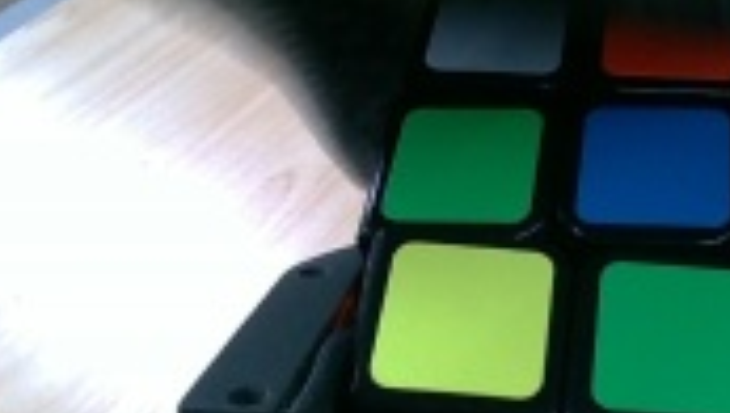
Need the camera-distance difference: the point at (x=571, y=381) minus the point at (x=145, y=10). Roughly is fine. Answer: -0.38 m
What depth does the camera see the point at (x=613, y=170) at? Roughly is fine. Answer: 0.09 m
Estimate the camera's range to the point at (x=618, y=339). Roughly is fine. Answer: 0.08 m
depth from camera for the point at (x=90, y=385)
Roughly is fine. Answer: 0.26 m
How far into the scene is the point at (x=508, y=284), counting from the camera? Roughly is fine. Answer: 0.08 m
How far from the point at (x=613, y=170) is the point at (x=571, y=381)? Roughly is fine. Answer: 0.02 m
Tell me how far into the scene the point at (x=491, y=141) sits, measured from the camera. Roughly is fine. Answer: 0.09 m
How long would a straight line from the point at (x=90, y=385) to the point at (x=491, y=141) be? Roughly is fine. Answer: 0.20 m
